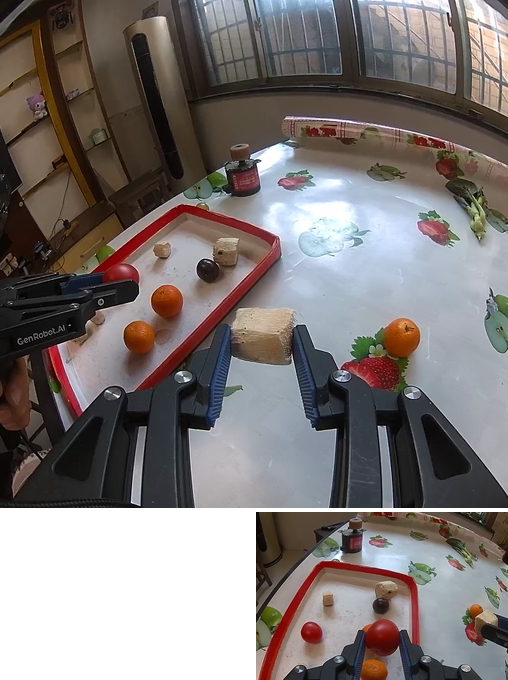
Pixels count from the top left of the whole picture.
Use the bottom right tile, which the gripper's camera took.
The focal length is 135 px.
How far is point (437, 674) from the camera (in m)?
0.063
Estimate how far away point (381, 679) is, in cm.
14.3
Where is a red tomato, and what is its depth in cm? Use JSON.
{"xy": [382, 637], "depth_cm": 10.6}
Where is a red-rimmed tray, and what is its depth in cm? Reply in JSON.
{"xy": [413, 608], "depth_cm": 22.9}
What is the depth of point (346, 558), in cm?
32.9
